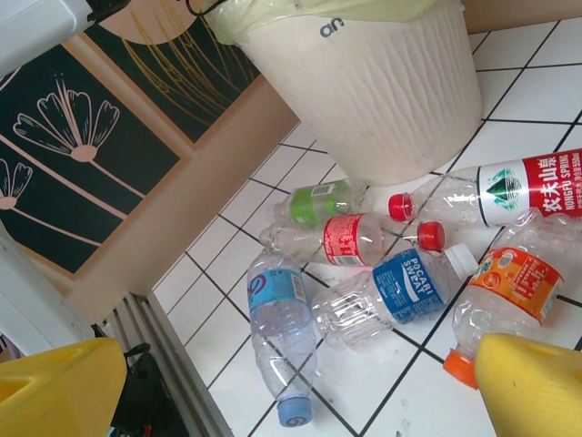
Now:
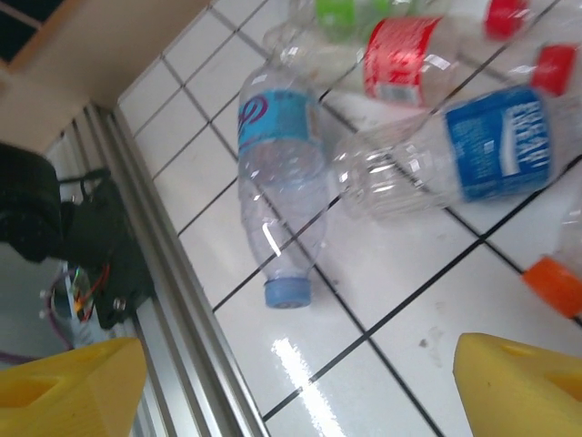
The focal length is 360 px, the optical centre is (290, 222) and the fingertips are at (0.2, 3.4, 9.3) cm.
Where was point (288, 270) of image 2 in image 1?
[292, 393]
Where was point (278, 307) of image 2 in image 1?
[289, 424]
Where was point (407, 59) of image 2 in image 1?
[348, 240]
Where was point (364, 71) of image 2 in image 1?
[325, 249]
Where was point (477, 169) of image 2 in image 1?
[396, 301]
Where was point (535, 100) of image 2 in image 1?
[416, 257]
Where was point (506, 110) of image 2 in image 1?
[404, 263]
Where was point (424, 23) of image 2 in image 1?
[353, 218]
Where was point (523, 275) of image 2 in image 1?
[443, 366]
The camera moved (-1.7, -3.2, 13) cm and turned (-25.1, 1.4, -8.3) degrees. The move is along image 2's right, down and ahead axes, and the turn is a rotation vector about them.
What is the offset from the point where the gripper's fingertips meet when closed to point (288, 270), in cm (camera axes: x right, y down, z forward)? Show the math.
Match in image 1: (292, 393)
Lens distortion: small
Corrected for the turn = (292, 393) rotated by (25.1, -1.4, 8.3) degrees = (272, 223)
Shift in y = 223 − 270 = -47 px
Pixels from centre = 223 − 222 = 1 px
Depth = (focal length × move down − pixels from centre × move ahead) ÷ shift = (360 × (-3.2) − 1 × 13) ÷ (-47) = (-1152 − 13) ÷ (-47) = -1165 ÷ (-47) = 24.8 cm
Right of the camera = (x − centre x) × depth ÷ focal length = (288 − 290) × 24.8 ÷ 360 = -0.1 cm
Down from the camera = (y − centre y) × depth ÷ focal length = (270 − 222) × 24.8 ÷ 360 = 3.3 cm
Offset = (right, down, depth) − fingertips = (-0.1, 3.3, 24.8) − (0.2, 3.4, 9.3) = (-0.3, -0.1, 15.5) cm
Would closing now pinch that exact spot? no
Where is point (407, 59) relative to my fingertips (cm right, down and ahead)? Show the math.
Match in image 1: (348, 240)
Lens distortion: small
Corrected for the turn = (348, 240) rotated by (25.1, -1.4, 8.3) degrees = (351, 84)
Shift in x = 351 − 407 = -56 px
Pixels from centre = 351 − 290 = 61 px
Depth = (focal length × move right − pixels from centre × move ahead) ÷ shift = (360 × (-1.7) − 61 × 13) ÷ (-56) = (-612 − 793) ÷ (-56) = -1405 ÷ (-56) = 25.1 cm
Right of the camera = (x − centre x) × depth ÷ focal length = (407 − 290) × 25.1 ÷ 360 = 8.2 cm
Down from the camera = (y − centre y) × depth ÷ focal length = (59 − 222) × 25.1 ÷ 360 = -11.4 cm
Offset = (right, down, depth) − fingertips = (8.2, -11.4, 25.1) − (0.2, 3.4, 9.3) = (8.0, -14.8, 15.8) cm
Would closing now pinch that exact spot? no
